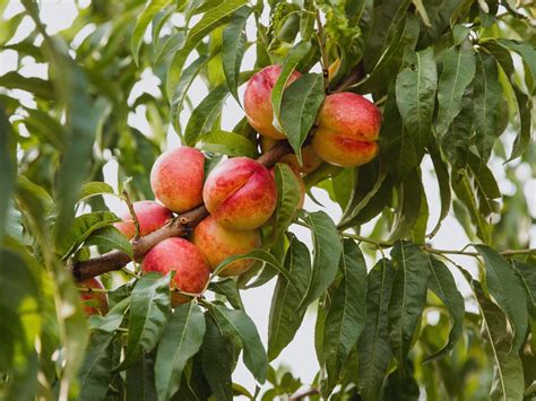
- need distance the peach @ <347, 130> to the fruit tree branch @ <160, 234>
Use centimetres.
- 18 cm
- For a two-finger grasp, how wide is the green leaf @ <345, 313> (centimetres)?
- 3 cm
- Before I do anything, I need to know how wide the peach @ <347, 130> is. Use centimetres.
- 6 cm
